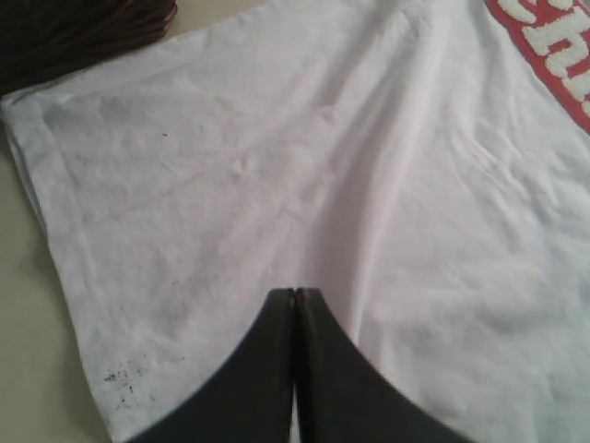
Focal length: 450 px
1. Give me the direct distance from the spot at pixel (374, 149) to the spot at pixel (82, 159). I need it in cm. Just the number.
19.8
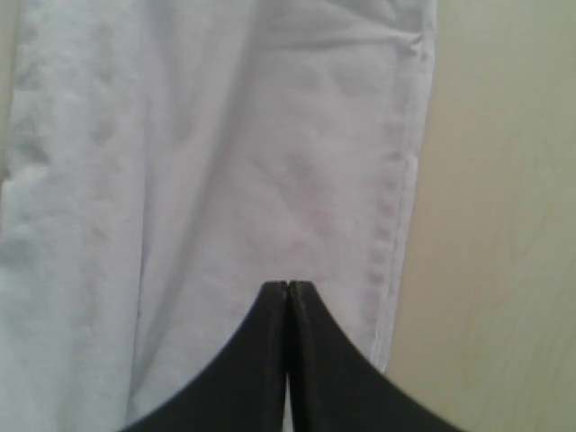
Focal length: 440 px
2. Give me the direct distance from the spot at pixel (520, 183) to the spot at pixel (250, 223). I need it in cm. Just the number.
14.5
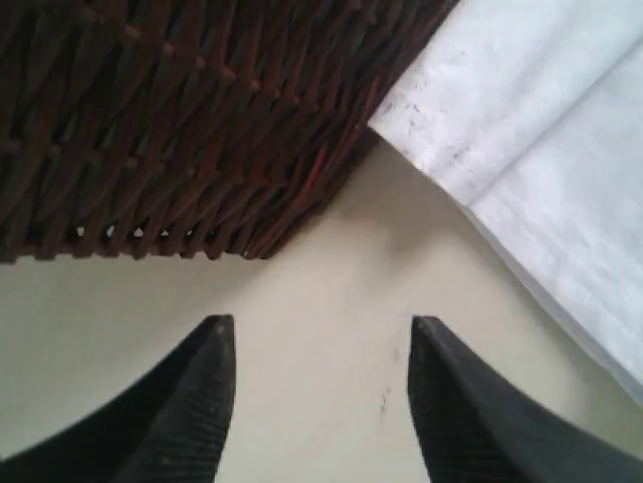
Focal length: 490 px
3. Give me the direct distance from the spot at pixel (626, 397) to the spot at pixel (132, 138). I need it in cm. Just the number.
21.8
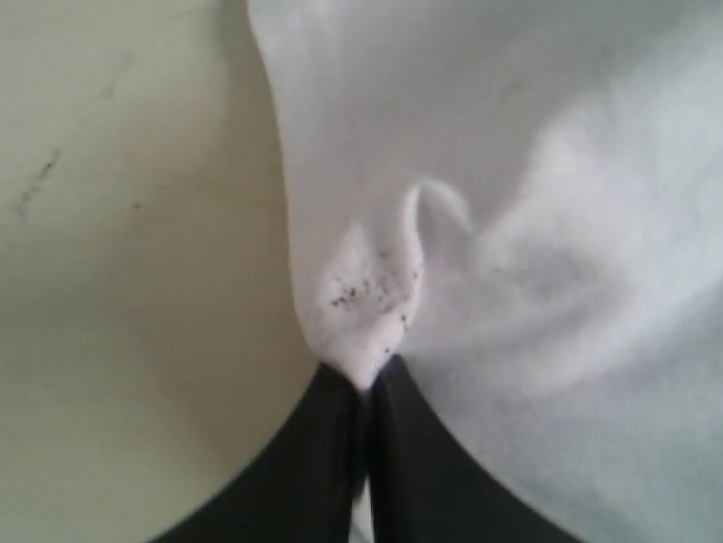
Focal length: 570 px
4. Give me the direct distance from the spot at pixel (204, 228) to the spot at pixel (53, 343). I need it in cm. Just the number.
7.2
